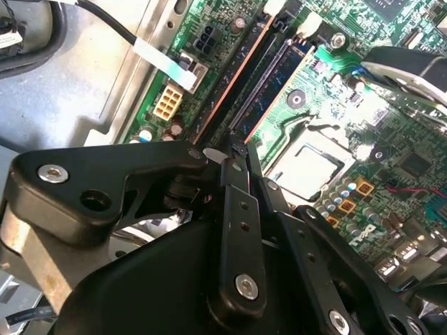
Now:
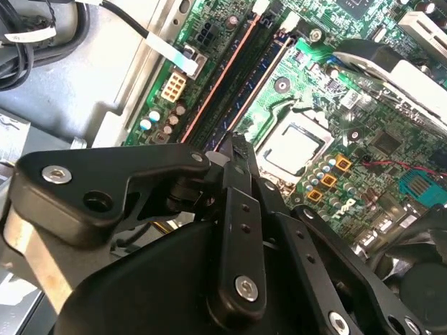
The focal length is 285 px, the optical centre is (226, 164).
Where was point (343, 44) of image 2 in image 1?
[375, 53]
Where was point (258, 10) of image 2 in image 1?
[271, 11]
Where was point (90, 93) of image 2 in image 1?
[71, 108]
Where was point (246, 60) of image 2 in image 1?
[254, 71]
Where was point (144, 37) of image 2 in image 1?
[132, 43]
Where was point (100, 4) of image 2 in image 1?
[77, 3]
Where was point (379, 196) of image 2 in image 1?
[403, 222]
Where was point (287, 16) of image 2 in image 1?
[305, 19]
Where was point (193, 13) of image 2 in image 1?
[191, 14]
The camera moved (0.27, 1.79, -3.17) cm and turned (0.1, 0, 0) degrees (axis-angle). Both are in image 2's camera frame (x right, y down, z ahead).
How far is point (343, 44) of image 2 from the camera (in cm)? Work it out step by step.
In image 1: (375, 53)
Lens distortion: small
With the camera's turn undone = (375, 53) rotated by (-0.1, 0, 0) degrees = (375, 54)
Disparity in x = 375 - 343 = 32 px
Pixels from centre = 375 - 226 = 149 px
Depth = (focal length * move right - pixels from centre * move ahead) / disparity = (285 * 0.27 - 149 * (-3.17)) / 32 = (76.95 - (-472.33)) / 32 = 549.28 / 32 = 17.2 cm
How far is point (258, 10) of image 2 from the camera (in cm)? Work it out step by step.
In image 1: (271, 11)
Lens distortion: small
With the camera's turn undone = (271, 11) rotated by (-0.1, 0, 0) degrees = (271, 12)
Disparity in x = 271 - 258 = 13 px
Pixels from centre = 271 - 226 = 45 px
Depth = (focal length * move right - pixels from centre * move ahead) / disparity = (285 * 0.27 - 45 * (-3.17)) / 13 = (76.95 - (-142.65)) / 13 = 219.6 / 13 = 16.9 cm
